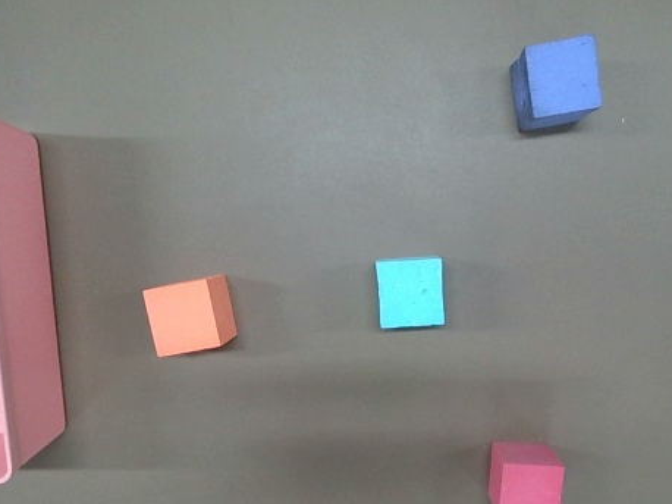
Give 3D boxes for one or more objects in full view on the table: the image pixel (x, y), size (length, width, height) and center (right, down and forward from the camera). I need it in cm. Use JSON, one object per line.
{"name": "blue cube", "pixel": [553, 83], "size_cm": [6.5, 6.4, 6.2], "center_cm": [19.0, -14.2, 51.2]}
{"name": "orange cube", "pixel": [187, 316], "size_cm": [6.9, 6.2, 6.0], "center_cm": [-13.0, 5.8, 54.9]}

